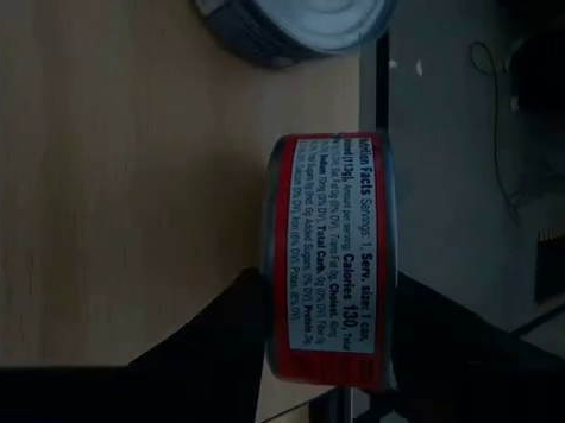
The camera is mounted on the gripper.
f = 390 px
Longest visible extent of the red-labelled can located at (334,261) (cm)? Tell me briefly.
6.7 cm end to end.
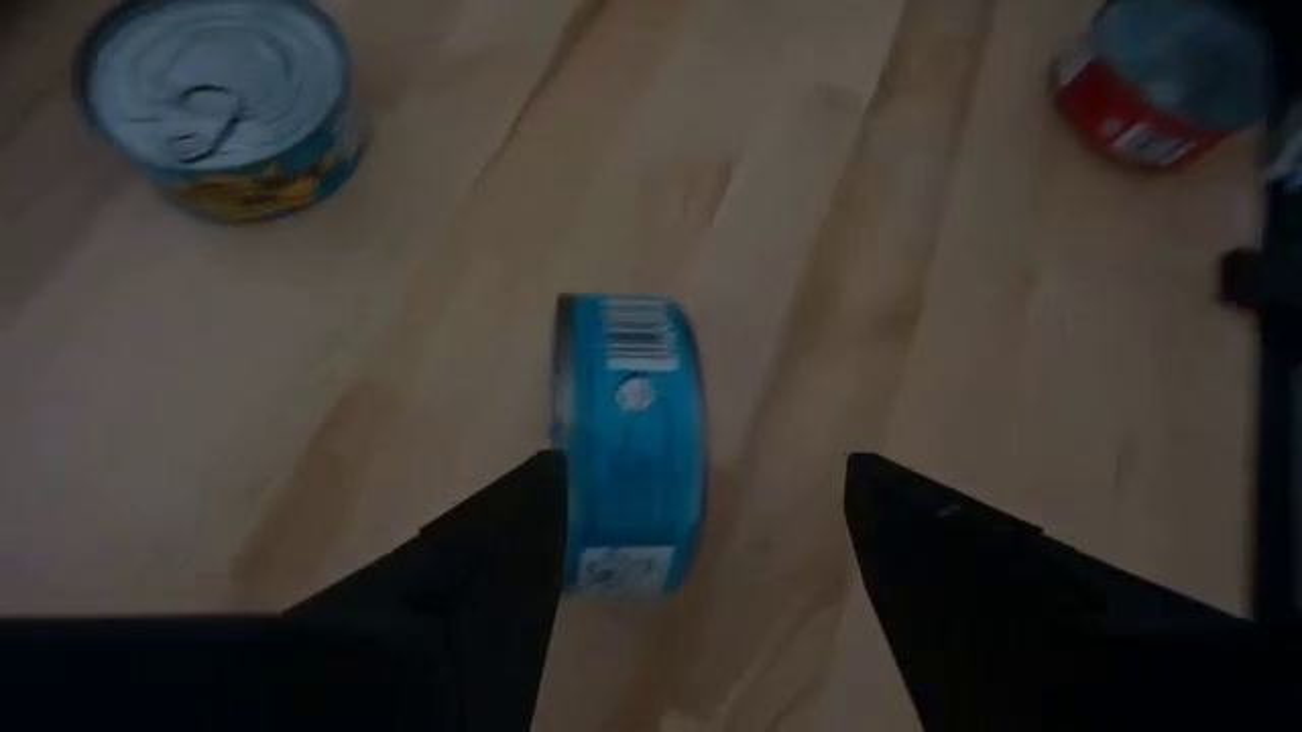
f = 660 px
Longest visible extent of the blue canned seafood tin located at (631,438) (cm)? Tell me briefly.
7.5 cm end to end.
